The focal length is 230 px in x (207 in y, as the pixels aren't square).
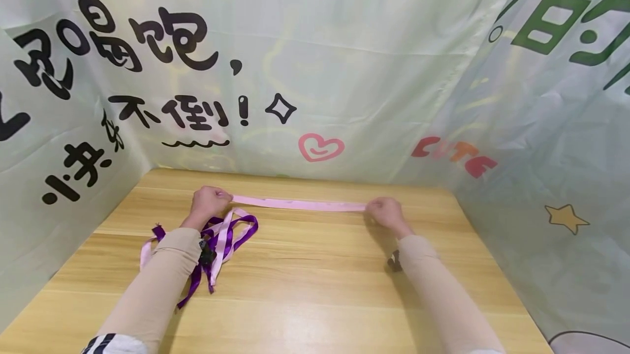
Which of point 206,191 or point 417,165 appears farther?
point 417,165

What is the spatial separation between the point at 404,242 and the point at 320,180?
0.380 meters

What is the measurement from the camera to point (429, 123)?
57.5cm

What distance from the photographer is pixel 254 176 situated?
77.4 cm

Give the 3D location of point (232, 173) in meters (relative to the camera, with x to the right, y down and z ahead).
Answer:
(-0.261, -0.011, 0.764)

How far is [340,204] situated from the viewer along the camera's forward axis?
0.699m

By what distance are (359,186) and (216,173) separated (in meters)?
0.479

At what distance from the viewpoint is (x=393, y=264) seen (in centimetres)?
50.7

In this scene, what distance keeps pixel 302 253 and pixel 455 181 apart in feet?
1.791

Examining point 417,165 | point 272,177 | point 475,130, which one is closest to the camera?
point 475,130

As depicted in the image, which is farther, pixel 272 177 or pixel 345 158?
pixel 272 177

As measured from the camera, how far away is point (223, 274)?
1.652 ft

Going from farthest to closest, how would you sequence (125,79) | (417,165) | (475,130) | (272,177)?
1. (272,177)
2. (417,165)
3. (475,130)
4. (125,79)

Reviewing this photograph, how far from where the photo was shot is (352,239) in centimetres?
60.6

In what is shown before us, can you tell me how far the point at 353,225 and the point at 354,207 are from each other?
0.072m

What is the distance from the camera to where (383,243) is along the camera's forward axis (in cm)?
60.0

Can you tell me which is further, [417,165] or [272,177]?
[272,177]

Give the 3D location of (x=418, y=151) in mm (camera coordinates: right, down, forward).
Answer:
(304, -79, 654)

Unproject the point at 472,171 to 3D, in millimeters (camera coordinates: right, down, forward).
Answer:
(473, -17, 675)

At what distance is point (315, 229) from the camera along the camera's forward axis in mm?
617

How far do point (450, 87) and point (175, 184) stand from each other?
78.6cm

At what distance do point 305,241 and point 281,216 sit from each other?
0.332ft

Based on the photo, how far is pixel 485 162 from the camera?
0.624 m
